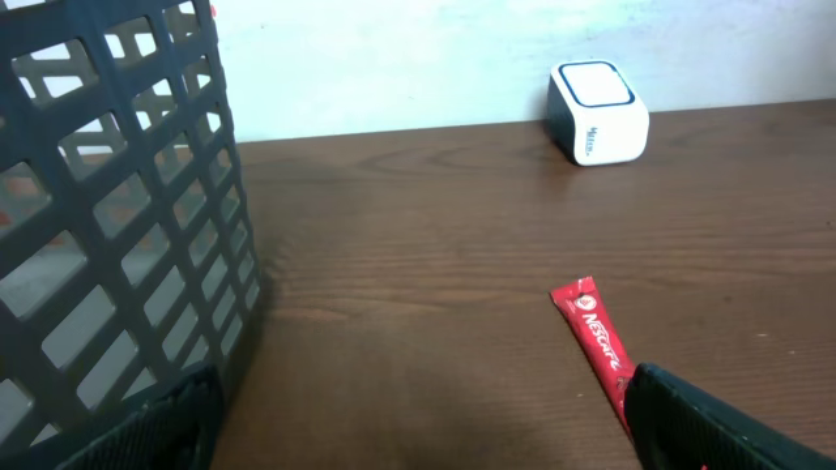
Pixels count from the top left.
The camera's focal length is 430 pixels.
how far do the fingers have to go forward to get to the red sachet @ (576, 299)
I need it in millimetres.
190 millimetres
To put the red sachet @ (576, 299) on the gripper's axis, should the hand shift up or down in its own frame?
down
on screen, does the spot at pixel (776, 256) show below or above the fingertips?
above
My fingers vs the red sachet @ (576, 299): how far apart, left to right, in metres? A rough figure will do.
right: 0.12 metres
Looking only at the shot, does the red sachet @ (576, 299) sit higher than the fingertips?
yes
